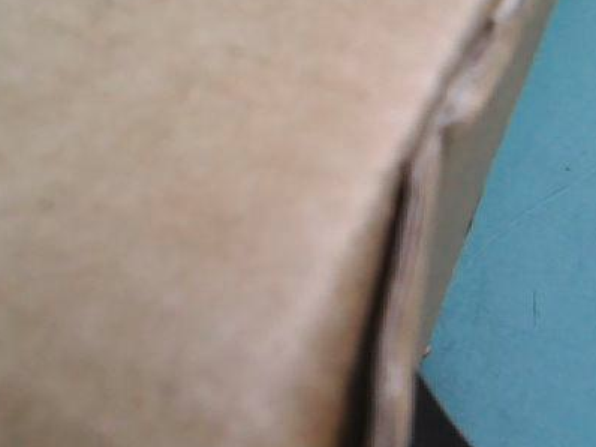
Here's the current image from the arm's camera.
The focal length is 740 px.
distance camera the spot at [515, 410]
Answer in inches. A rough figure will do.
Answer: 9 in.
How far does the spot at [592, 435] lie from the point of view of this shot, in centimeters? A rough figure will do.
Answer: 22 cm.
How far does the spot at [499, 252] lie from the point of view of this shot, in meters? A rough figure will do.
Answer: 0.25 m.
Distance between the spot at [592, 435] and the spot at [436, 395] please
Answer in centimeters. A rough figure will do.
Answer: 5 cm.
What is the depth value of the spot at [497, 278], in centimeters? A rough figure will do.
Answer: 25 cm.
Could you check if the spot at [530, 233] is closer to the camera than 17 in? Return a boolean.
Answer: True
